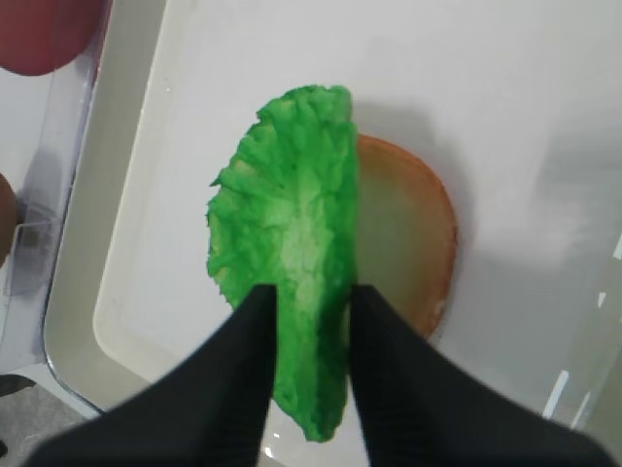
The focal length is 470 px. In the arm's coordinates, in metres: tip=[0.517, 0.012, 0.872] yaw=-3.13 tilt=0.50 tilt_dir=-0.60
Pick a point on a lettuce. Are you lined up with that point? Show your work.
Lettuce: at (282, 213)
Going straight down, the gripper lands at: (312, 316)
Offset right in the image ~ -0.011 m
Offset up in the image ~ 0.025 m
Image right, in the arm's axes = (cos(yaw), sin(yaw)) = (cos(-3.13), sin(-3.13)) = (-1.000, -0.012)
Image up, in the arm's axes = (-sin(yaw), cos(yaw)) = (0.012, -1.000)
Move = offset right * image right + offset up * image up = -0.011 * (-1.000, -0.012) + 0.025 * (0.012, -1.000) = (0.011, -0.025) m
Target = tip + move = (0.517, 0.012) + (0.011, -0.025) = (0.528, -0.013) m
Distance to move = sqrt(0.011**2 + (-0.025)**2) = 0.027 m
Lined up (within 0.02 m)? 0.027 >= 0.02, so no
